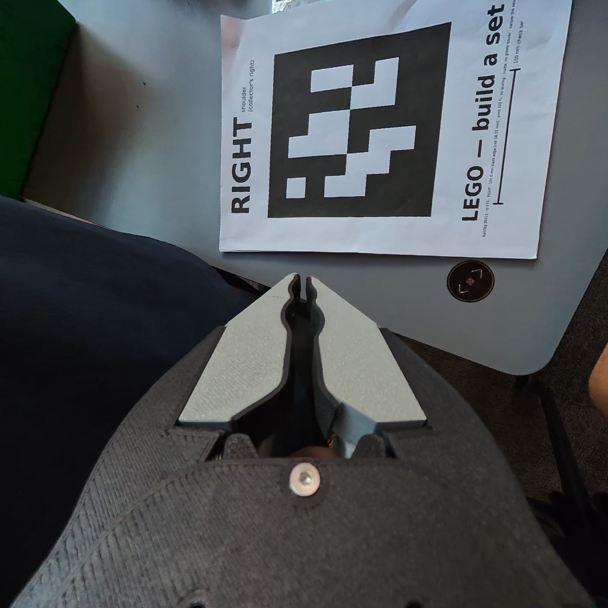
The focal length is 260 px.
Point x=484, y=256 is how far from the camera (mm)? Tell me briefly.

209 millimeters, roughly.

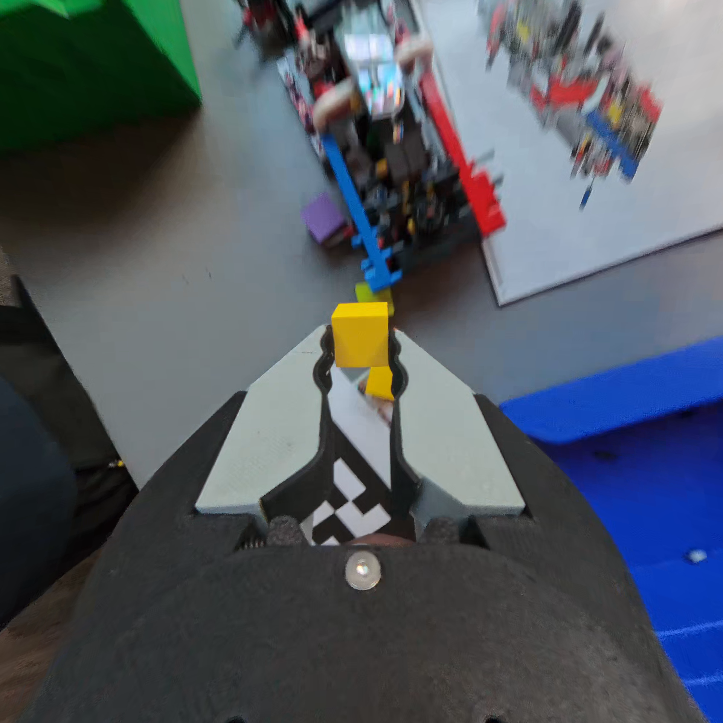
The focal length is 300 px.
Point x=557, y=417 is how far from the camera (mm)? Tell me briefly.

186 millimeters, roughly.

